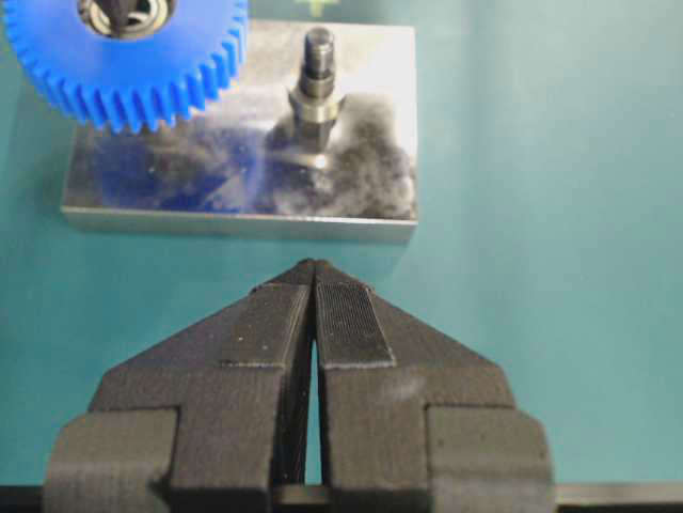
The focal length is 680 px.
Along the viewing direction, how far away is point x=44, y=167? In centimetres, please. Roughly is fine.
30 cm

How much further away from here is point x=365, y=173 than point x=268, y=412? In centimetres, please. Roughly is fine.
21 cm

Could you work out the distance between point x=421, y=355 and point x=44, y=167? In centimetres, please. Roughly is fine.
26 cm

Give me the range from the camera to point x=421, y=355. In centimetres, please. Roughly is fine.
9 cm

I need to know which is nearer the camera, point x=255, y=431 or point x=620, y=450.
point x=255, y=431

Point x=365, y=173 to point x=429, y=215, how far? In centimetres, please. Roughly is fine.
4 cm

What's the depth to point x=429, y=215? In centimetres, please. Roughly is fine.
30 cm

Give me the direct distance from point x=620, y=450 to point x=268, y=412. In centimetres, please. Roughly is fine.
24 cm

